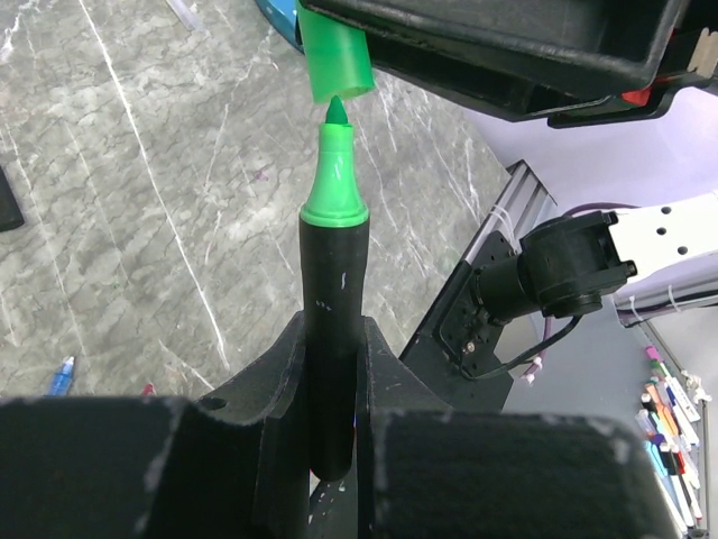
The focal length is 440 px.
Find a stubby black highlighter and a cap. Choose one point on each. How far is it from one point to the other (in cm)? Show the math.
Stubby black highlighter: pixel (332, 292), depth ~ 10.2 cm
Cap: pixel (337, 56), depth ~ 10.5 cm
Gap in the image plane ~ 5.6 cm
Depth gap = 10.5 - 10.2 = 0.3 cm
Total distance = sqrt(gap in the image plane**2 + depth gap**2) = sqrt(5.6**2 + 0.3**2) = 5.6 cm
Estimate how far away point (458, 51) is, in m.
0.103
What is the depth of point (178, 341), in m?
0.287
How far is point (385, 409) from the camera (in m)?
0.073
